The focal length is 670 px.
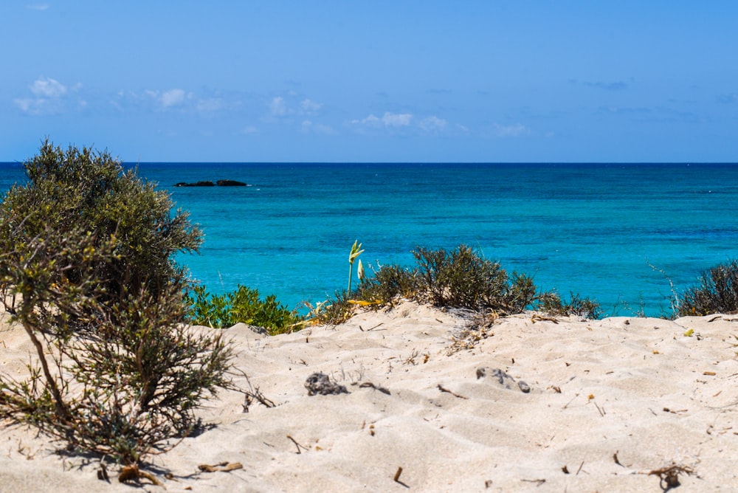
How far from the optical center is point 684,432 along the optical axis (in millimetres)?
3643

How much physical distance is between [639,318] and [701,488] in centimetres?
412

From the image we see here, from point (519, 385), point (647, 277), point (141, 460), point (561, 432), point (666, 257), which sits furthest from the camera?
point (666, 257)

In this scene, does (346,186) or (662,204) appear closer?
(662,204)

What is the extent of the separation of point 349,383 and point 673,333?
336 cm

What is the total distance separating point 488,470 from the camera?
10.9ft

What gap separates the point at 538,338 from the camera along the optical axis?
5930mm

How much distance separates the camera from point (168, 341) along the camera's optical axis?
11.6 ft

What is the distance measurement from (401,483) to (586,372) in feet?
7.37

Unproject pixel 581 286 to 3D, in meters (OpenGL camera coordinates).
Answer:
(5.46, -1.03, -17.27)

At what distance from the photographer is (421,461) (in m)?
3.42

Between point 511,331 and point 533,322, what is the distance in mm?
422

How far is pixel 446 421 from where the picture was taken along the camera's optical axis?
3.91 m

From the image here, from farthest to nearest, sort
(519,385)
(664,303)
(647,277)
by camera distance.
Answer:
(647,277) > (664,303) > (519,385)

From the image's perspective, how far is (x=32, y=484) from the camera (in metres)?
2.80

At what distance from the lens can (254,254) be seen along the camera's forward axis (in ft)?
77.4

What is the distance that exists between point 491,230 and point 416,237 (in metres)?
3.92

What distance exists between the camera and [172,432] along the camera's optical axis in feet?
11.9

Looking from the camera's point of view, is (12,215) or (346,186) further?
(346,186)

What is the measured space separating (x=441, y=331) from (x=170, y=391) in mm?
3503

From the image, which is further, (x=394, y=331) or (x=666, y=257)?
(x=666, y=257)

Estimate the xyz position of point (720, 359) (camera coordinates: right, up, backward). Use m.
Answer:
(2.80, -0.90, -5.36)

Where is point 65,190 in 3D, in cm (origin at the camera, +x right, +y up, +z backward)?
(-299, 55, -662)
